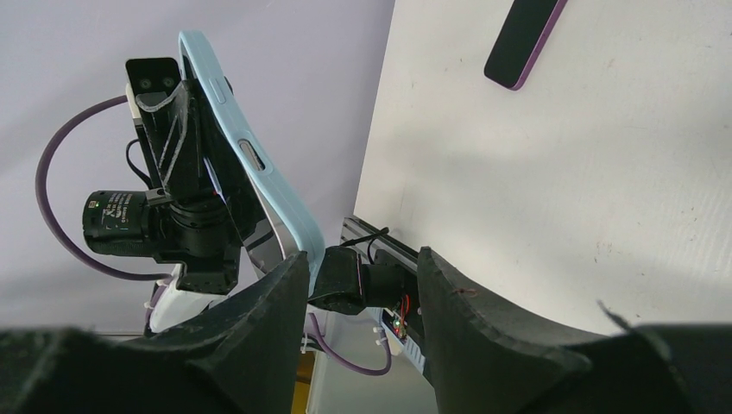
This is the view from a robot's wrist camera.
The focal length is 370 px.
The range from the camera to the phone seen at (532, 16) is 38.2 cm.
With respect to the gripper tips, the lateral displacement of the phone seen at (532, 16) is 17.2 cm to the right.
